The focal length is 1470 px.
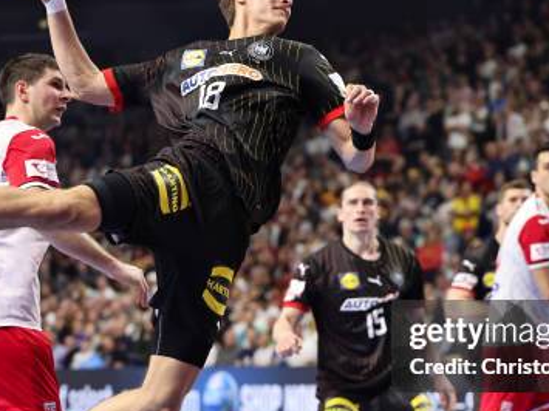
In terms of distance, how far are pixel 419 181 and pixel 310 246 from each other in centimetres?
216

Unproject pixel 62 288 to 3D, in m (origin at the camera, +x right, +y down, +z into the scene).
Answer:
(-3.80, 1.48, 26.45)

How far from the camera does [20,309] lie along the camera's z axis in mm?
7037

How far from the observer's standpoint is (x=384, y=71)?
29.4m

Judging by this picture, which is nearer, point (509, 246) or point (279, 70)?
point (279, 70)

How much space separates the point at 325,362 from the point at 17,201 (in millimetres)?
4027

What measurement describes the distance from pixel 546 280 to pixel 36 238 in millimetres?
3520

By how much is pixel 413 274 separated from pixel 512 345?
31.7 inches

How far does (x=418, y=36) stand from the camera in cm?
3055

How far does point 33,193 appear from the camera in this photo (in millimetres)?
5716

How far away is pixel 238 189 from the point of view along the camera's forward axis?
21.0 feet

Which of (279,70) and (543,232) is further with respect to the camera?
(543,232)

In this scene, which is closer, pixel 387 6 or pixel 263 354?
pixel 263 354

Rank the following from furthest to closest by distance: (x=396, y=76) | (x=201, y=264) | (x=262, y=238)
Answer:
(x=396, y=76), (x=262, y=238), (x=201, y=264)

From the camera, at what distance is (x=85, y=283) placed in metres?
26.0

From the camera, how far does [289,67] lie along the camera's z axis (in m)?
6.75

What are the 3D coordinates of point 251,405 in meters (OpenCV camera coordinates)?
(-0.32, 2.77, 20.36)

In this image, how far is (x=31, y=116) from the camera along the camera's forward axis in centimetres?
738

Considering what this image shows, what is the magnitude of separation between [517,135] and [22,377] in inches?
676

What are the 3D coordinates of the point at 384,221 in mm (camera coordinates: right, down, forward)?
(1705, 252, 22844)

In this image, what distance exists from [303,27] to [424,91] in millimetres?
5786

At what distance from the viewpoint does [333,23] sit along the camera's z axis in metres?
32.2

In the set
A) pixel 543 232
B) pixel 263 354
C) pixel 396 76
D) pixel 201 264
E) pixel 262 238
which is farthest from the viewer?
pixel 396 76
